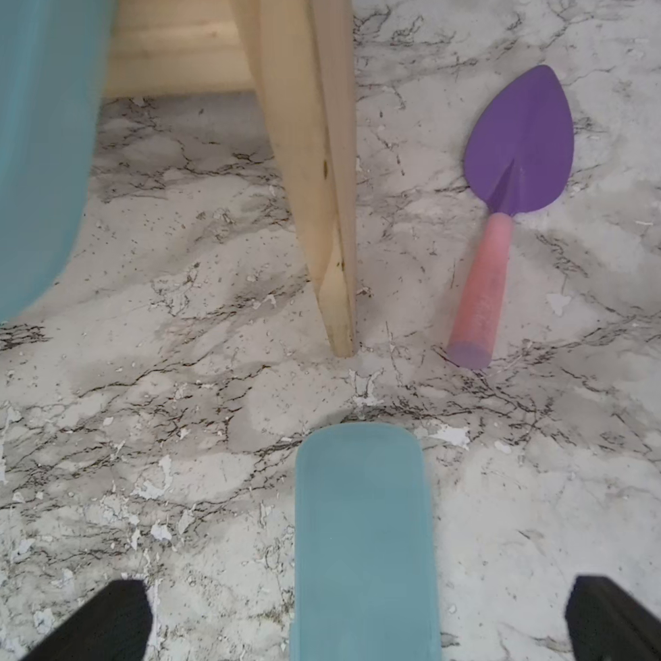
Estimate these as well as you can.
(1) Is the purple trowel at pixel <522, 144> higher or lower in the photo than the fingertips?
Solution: Higher.
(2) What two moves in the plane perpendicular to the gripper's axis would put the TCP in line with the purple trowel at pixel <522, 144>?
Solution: 4.8 inches to the right and 2.6 inches up.
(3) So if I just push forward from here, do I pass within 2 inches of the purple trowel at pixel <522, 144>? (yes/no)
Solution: No.
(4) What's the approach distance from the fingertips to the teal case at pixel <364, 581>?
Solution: 4.1 inches.
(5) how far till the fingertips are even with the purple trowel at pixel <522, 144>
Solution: 11.2 inches.
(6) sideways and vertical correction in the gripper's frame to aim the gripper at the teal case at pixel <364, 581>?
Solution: 0.4 inches to the right and 4.9 inches down.
